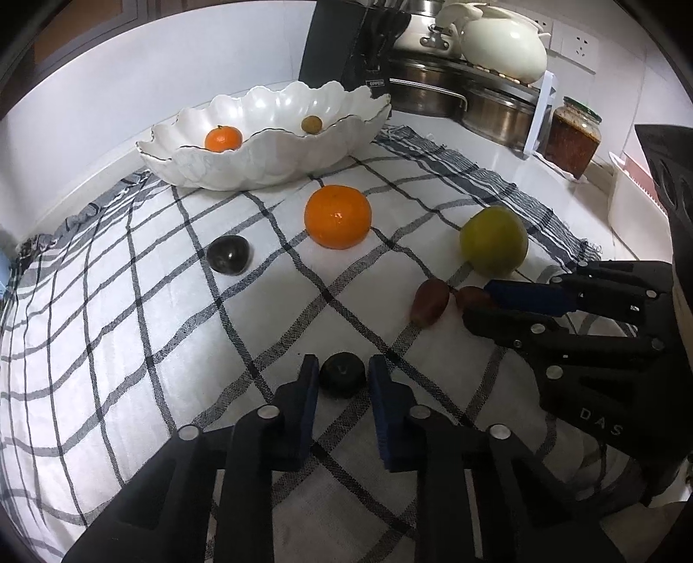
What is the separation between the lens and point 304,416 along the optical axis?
0.265 feet

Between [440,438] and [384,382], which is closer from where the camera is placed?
[440,438]

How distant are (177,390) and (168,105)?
0.42 metres

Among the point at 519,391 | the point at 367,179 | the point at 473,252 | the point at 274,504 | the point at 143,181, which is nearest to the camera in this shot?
the point at 274,504

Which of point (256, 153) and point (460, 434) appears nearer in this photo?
point (460, 434)

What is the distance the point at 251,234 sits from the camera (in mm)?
189

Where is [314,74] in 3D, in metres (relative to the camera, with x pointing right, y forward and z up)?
(-0.047, 0.320, 0.356)

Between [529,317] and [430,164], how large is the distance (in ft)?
0.75

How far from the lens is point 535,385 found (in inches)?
4.66

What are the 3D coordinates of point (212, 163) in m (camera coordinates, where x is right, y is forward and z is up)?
(-0.096, 0.161, 0.096)

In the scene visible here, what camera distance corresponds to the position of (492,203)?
225mm

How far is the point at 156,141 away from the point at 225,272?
0.733ft

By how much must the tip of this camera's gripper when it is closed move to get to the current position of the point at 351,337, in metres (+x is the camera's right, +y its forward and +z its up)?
(0.005, 0.009, 0.012)

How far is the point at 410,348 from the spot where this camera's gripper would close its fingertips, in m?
0.04

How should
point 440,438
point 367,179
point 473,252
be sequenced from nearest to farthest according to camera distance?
point 440,438 < point 473,252 < point 367,179

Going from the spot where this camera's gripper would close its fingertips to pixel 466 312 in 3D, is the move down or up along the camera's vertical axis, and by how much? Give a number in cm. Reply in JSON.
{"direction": "up", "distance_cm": 2.5}

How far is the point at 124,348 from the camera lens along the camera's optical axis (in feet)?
0.42

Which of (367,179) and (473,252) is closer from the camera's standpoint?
(473,252)

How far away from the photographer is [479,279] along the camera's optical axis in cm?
16.4

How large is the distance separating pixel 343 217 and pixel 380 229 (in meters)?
0.04

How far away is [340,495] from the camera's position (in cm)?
9.2

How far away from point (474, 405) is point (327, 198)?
0.486ft

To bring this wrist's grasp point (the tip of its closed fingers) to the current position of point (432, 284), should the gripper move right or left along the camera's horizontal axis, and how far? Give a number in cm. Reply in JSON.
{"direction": "right", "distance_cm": 5.1}

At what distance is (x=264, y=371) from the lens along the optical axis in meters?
0.13

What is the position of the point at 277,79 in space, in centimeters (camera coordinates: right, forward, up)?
(-12.3, 36.6, 40.2)

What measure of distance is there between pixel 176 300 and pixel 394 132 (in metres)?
0.34

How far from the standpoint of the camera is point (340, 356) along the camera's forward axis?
122mm
